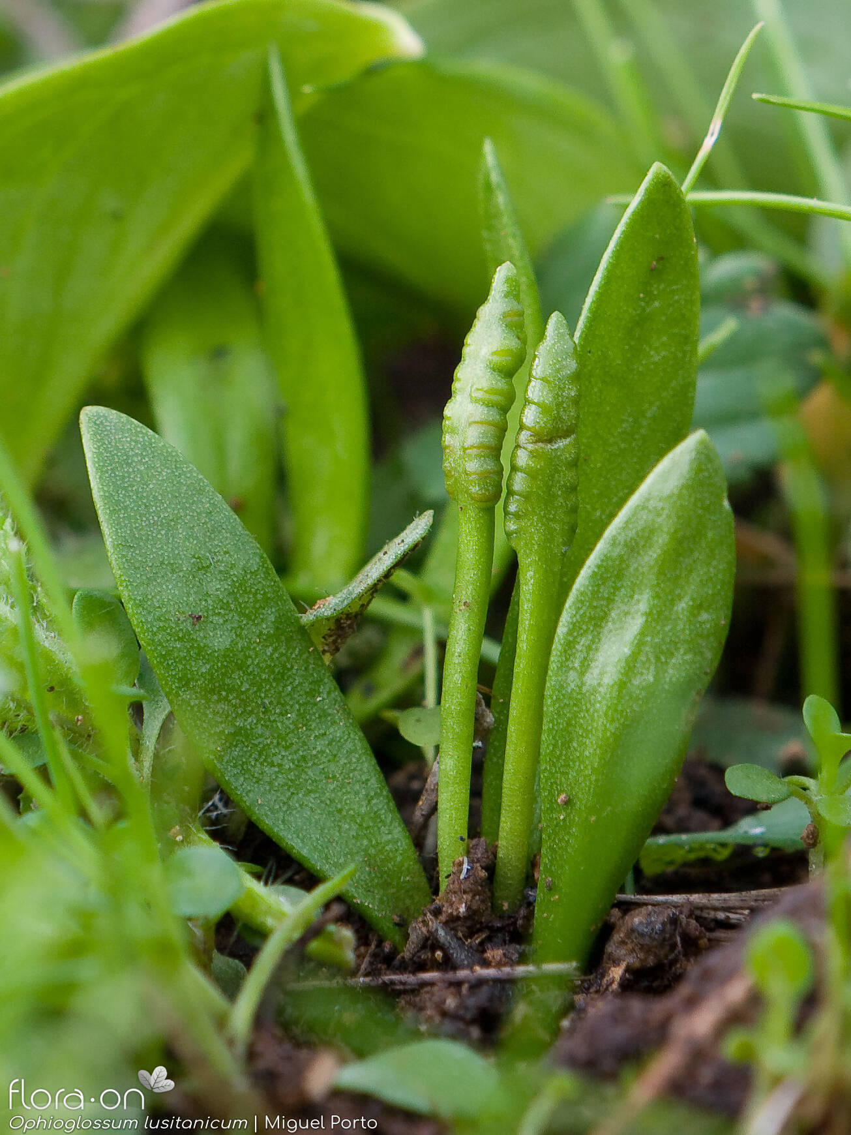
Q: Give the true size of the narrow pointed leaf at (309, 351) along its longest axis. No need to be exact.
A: 26mm
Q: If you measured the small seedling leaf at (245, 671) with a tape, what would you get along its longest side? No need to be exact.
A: 23mm
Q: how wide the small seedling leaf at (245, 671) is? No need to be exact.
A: 6mm
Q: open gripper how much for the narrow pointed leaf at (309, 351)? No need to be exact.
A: 4mm
